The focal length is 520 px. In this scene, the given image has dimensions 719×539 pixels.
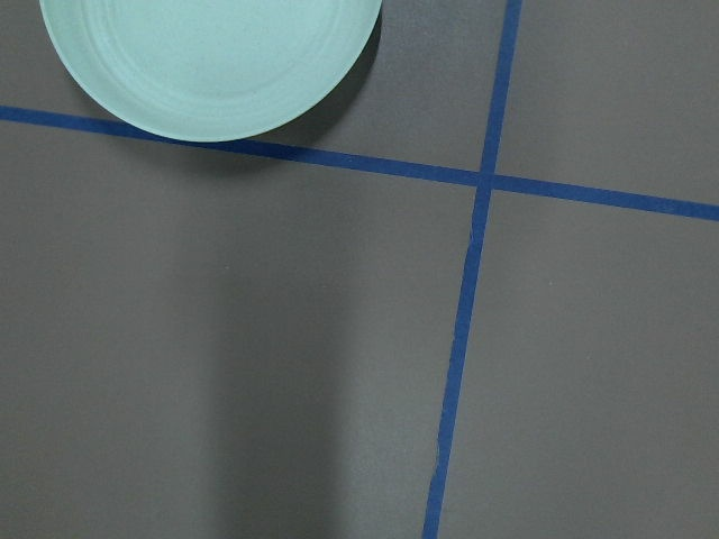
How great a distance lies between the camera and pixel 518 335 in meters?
0.353

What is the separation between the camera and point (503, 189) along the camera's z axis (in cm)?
35.1

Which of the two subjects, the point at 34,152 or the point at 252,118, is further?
the point at 34,152

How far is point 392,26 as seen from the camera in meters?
0.352

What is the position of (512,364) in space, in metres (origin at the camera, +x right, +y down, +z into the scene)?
(0.104, 0.066, 0.353)

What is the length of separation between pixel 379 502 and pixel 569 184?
254mm

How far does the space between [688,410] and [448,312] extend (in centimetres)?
17.3

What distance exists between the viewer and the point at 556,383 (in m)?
0.352

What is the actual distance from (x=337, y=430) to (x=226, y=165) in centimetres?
20.0

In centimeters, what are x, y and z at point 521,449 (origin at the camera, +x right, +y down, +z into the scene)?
(11.1, 12.5, 35.4)

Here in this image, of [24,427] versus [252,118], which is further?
[24,427]

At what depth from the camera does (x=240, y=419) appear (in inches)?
14.33

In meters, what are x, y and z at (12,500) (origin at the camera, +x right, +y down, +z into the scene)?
(-0.252, 0.169, 0.374)

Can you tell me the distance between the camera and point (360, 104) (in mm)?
354

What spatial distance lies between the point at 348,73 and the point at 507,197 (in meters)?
0.137

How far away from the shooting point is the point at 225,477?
0.365m

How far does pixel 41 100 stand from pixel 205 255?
6.34 inches

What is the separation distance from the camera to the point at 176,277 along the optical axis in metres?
0.364

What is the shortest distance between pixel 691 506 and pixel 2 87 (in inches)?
22.07

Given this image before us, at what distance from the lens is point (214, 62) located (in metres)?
0.351

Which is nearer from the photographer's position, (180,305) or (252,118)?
(252,118)
